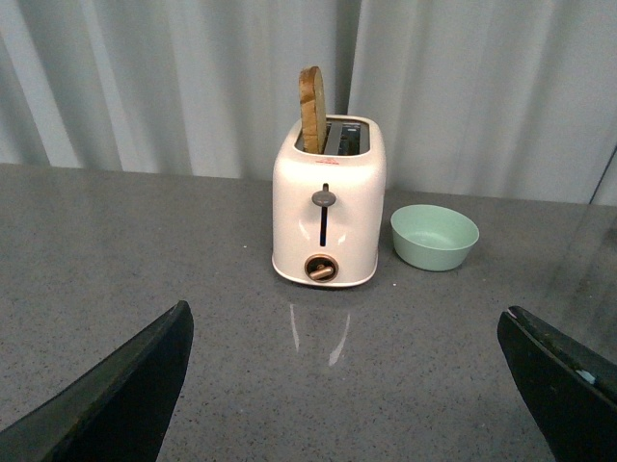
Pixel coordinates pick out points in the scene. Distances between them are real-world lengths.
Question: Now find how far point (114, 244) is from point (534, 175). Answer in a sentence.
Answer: My estimate is 28.5 inches.

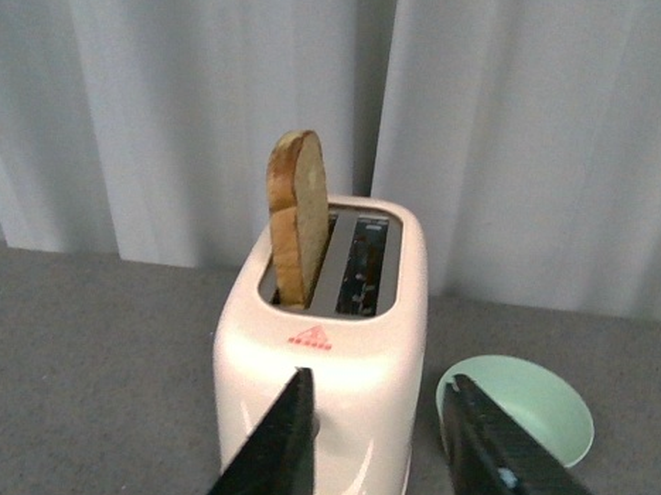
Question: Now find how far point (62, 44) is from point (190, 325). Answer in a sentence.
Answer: My estimate is 12.4 inches.

